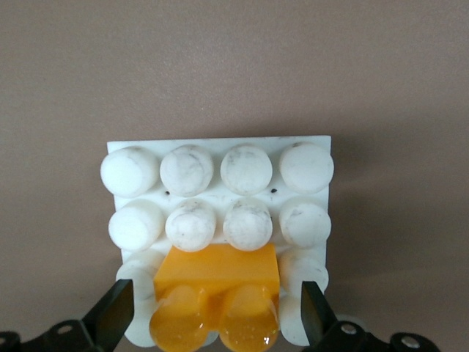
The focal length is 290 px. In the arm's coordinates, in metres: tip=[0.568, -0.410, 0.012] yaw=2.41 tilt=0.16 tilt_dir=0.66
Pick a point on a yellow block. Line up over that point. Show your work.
Yellow block: pixel (217, 298)
Spot straight below the gripper: (218, 286)
Gap right in the picture ≈ 0.001 m
Gap up in the picture ≈ 0.011 m (measured in the arm's xy plane; from this camera angle, the point appears below the landing spot)
Picture right, in the arm's axes = (cos(yaw), sin(yaw)) = (cos(2.41), sin(2.41)) = (-0.744, 0.668)
Picture up, in the arm's axes = (-sin(yaw), cos(yaw)) = (-0.668, -0.744)
Move = gap right * picture right + gap up * picture up = 0.001 * (-0.744, 0.668) + 0.011 * (-0.668, -0.744) = (-0.008, -0.008) m
New position = tip + move = (0.568, -0.410) + (-0.008, -0.008) = (0.560, -0.418) m
Length of the move = sqrt((-0.008)^2 + (-0.008)^2) = 0.011 m
Lined up to begin with (within 0.02 m)? 0.011 < 0.02, so yes
